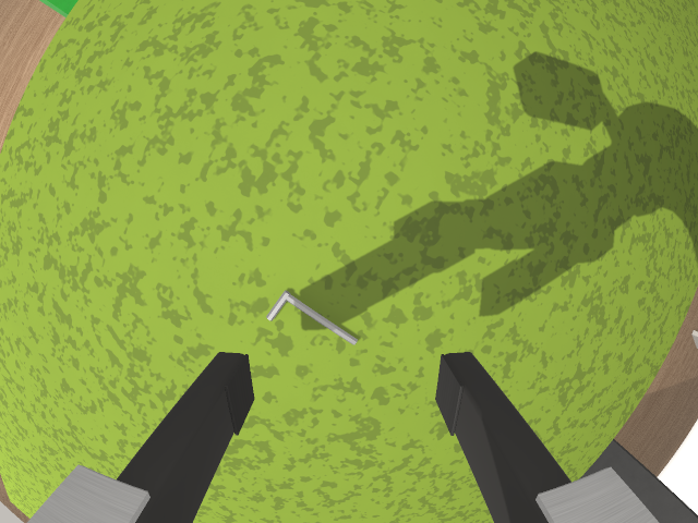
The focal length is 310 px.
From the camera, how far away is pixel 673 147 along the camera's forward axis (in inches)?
6.75

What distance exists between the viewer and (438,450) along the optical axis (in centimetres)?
19.6

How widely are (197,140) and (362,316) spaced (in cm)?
13.2

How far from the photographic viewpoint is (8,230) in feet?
0.453

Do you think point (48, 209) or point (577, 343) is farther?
point (577, 343)

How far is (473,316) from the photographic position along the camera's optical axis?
0.581 feet

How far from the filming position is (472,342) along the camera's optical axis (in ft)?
0.592

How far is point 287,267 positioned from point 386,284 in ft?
0.177

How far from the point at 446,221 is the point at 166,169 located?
157 millimetres

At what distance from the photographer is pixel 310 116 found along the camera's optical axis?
150mm

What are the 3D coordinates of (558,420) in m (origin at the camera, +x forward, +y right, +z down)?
(0.205, 0.181, 0.137)

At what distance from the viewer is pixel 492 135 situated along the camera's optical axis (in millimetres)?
159

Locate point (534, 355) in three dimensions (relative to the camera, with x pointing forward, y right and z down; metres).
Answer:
(0.188, 0.131, 0.066)

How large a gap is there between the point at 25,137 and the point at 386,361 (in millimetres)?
302

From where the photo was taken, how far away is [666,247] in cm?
18.8

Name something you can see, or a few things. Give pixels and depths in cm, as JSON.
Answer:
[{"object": "hex key", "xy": [310, 313], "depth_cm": 16.4}]
